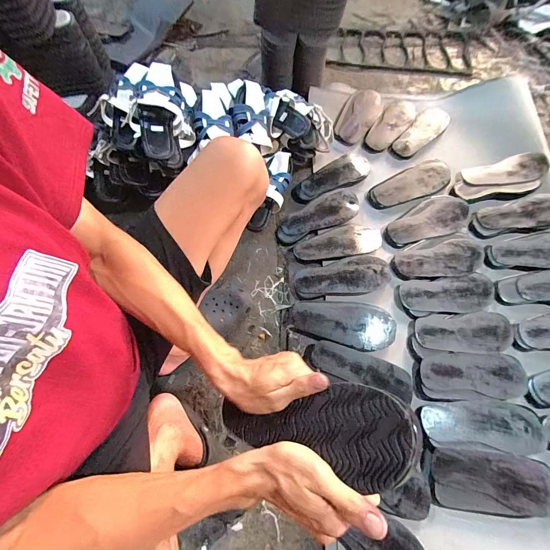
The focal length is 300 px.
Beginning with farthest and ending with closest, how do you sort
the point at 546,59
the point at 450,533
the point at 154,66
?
1. the point at 546,59
2. the point at 154,66
3. the point at 450,533

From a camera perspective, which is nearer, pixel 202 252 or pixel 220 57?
pixel 202 252

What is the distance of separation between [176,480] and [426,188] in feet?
2.97

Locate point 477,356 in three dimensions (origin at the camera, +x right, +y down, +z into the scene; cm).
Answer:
(46.3, 18.7, 67.9)

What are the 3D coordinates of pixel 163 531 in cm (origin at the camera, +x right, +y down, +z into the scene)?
(-11.1, 25.6, 29.7)

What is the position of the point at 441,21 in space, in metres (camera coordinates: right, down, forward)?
(0.673, -1.023, 1.200)

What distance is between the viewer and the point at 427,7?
121.8cm

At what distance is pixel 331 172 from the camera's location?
2.845 ft

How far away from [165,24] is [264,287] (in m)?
1.12

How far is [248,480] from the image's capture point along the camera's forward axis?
0.998ft

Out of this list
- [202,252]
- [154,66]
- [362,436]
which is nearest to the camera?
[362,436]

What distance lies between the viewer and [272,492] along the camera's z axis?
11.76 inches

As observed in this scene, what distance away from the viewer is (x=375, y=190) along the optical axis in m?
0.86

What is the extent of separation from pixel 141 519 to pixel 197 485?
0.06m

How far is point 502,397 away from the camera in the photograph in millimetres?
663

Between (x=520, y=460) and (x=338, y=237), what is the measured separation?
61.2 cm

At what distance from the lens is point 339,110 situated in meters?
1.02

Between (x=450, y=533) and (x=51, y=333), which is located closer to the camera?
(x=51, y=333)

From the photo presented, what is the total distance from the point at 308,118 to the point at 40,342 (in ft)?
2.61

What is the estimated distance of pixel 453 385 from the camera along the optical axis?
0.65 meters

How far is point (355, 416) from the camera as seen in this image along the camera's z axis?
0.30 metres

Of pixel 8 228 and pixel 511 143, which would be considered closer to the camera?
pixel 8 228

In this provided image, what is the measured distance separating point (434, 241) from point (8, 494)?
887 mm
